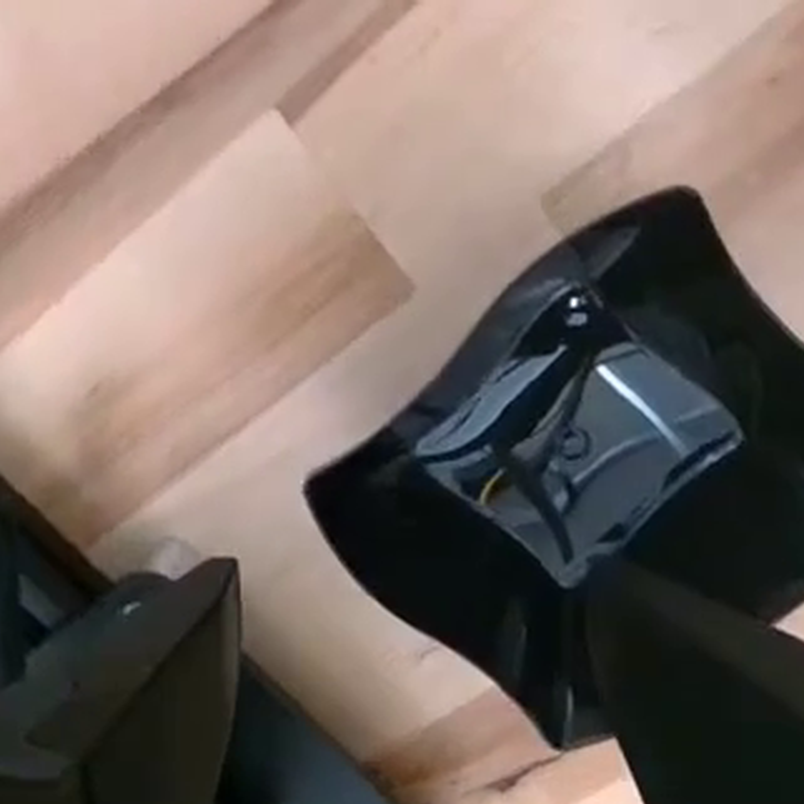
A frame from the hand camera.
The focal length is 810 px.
Q1. What left-right shift would put the TCP in line with the glossy black teardrop-shaped mini plate at pixel column 632, row 429?
A1. About 2.0 inches right, I think.

Q2. How far is the glossy black teardrop-shaped mini plate at pixel column 632, row 429 in front of your fingers, counting only the gripper's forward direction?
A2. 2.7 inches or so.

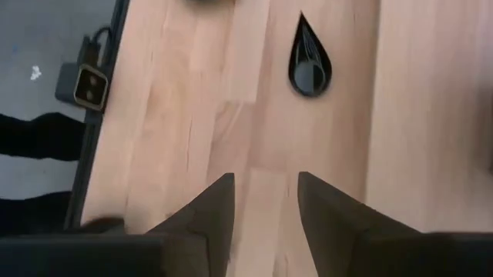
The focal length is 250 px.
Q3. What left-right shift would put the TCP in line with the glossy black leaf-shaped mini plate at pixel column 310, row 65?
A3. About 2.7 inches right, I think.

Q4. How far is the glossy black leaf-shaped mini plate at pixel column 310, row 65 in front of your fingers, counting only the gripper's forward direction?
A4. 8.3 inches or so.

